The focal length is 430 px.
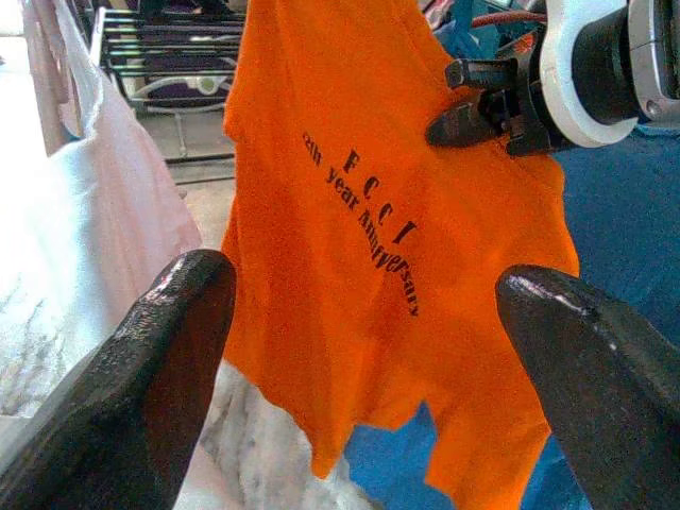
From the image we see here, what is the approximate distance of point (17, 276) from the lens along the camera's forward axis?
948 mm

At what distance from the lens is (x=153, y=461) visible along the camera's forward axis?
63 mm

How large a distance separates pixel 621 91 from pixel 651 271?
0.292 m

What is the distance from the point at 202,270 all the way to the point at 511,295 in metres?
0.067

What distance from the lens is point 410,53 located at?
11.18 inches

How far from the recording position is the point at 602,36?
18.9 centimetres

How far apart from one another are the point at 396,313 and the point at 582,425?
13.76 inches

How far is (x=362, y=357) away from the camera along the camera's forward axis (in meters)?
0.462

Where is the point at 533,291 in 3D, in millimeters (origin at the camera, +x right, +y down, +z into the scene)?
(39, 8, 88)

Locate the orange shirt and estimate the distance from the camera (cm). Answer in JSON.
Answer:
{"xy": [351, 159], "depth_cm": 35.1}

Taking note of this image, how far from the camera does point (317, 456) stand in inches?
22.80

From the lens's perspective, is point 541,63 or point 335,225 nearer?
point 541,63

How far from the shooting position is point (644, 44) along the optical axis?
0.581 ft

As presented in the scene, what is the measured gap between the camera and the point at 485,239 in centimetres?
31.7

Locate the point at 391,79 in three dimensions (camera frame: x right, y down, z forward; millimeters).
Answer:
(34, -122, 297)

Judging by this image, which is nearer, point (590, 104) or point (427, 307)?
point (590, 104)

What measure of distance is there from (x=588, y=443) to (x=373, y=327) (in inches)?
14.73

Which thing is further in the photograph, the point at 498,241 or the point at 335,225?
the point at 335,225
